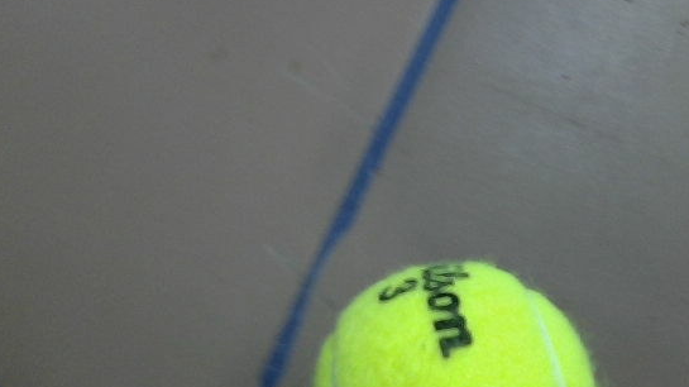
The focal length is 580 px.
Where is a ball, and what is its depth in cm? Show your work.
Pixel: (445, 348)
Edge pixels: (323, 349), (584, 349)
Apparent size = 584 - 323 = 261 px
Real size ≈ 6.6 cm
Depth = focal length · real size / apparent size = 580 · 6.6 / 261 = 14.7 cm
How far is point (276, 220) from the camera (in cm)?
29.5
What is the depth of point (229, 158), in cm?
30.4
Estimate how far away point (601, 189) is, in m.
0.296
